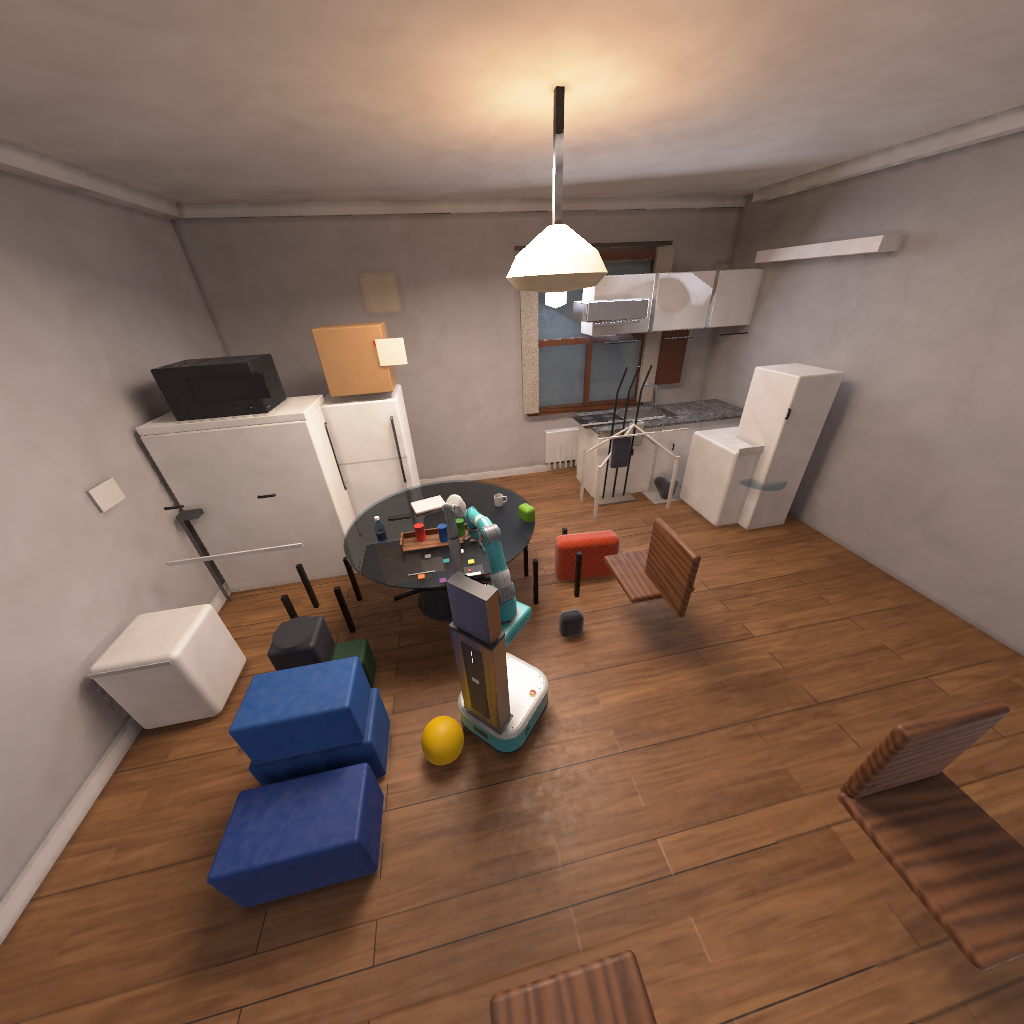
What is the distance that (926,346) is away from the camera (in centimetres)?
275.9

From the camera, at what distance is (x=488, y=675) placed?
1743mm

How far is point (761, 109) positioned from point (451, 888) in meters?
4.212

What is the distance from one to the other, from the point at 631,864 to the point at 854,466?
3.699m

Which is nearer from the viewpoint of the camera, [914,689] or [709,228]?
[914,689]

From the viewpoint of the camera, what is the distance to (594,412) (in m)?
4.653

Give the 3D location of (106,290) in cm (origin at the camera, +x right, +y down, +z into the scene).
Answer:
(-281.8, -153.9, 255.3)

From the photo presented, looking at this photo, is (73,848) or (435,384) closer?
(73,848)

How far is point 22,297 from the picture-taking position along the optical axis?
79.41 inches

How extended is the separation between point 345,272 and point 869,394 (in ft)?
16.501

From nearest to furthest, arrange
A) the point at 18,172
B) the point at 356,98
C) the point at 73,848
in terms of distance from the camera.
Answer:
the point at 356,98, the point at 73,848, the point at 18,172

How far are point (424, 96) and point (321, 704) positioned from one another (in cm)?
285.0

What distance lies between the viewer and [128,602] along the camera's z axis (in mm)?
2388

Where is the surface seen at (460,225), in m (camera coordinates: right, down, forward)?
(-0.525, -2.920, 3.744)

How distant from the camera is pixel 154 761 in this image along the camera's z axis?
7.074 ft

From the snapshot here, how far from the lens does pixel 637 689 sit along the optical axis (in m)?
2.406

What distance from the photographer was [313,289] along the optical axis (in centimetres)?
377.1

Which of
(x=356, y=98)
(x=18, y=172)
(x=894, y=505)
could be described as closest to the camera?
(x=356, y=98)

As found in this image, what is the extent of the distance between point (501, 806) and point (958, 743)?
1.894 m

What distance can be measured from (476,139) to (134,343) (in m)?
2.819

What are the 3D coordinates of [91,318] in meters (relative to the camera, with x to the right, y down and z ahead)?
(-2.759, -1.270, 2.410)

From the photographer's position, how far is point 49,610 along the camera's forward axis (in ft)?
6.349

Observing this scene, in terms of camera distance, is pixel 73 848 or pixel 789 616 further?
pixel 789 616
